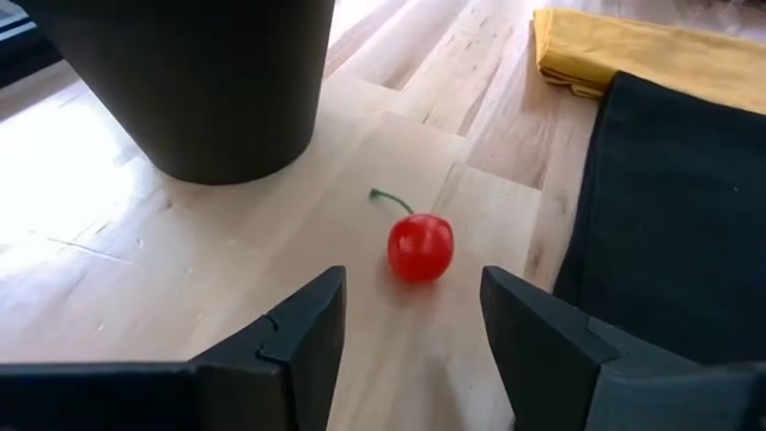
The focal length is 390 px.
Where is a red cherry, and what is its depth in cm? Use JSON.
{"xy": [421, 241], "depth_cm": 13.3}
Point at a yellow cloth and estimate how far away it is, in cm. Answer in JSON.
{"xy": [709, 65], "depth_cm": 26.8}
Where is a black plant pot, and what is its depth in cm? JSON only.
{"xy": [200, 70], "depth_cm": 11.7}
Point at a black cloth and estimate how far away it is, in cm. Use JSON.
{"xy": [663, 273], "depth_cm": 14.8}
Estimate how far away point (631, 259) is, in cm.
15.1
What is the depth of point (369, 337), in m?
0.13
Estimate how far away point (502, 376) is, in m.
0.09
